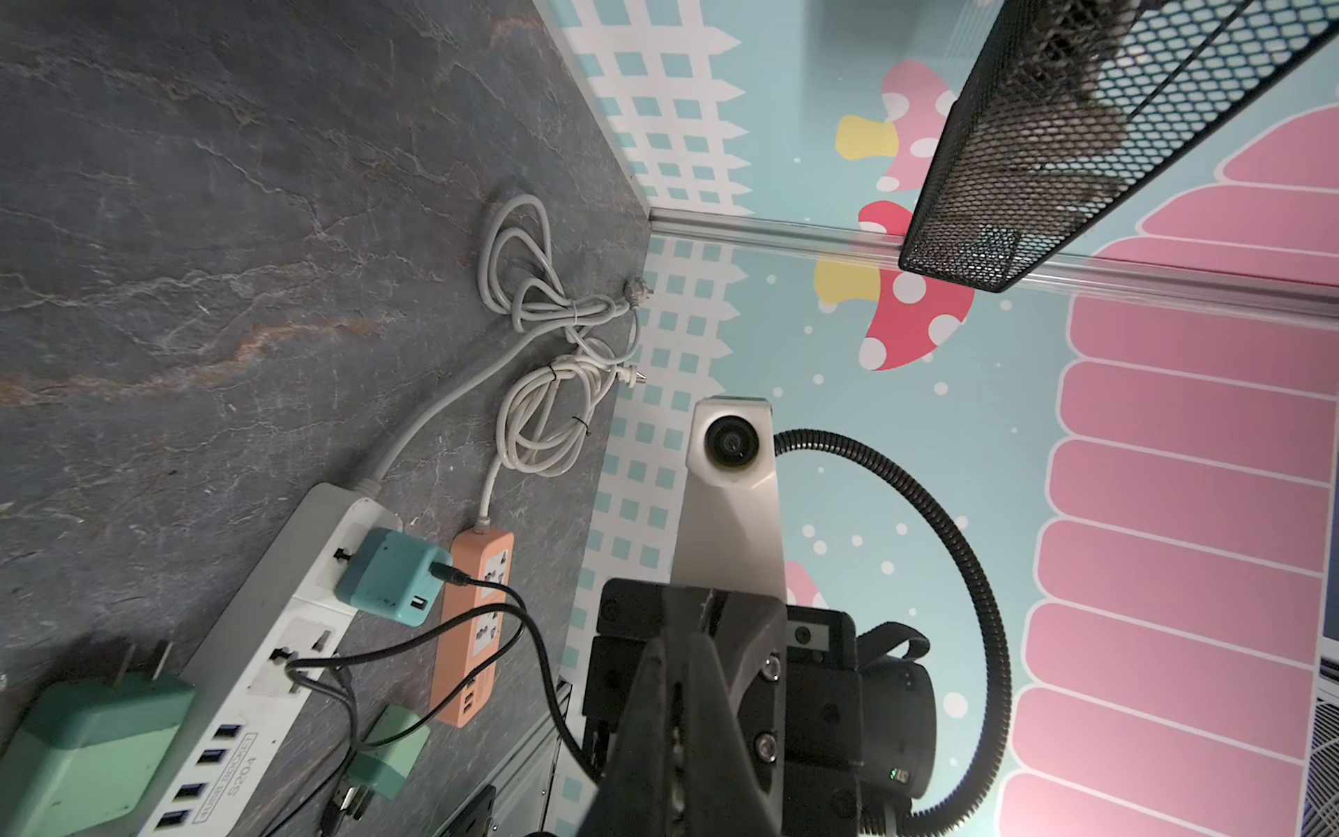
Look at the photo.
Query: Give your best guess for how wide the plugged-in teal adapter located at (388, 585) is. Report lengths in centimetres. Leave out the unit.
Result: 5.2
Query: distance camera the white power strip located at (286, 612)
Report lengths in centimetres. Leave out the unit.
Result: 23.7
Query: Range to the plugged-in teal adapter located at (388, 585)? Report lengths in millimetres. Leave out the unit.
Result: 257
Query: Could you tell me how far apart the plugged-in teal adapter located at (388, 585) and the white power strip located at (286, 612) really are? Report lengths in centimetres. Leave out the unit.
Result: 4.5
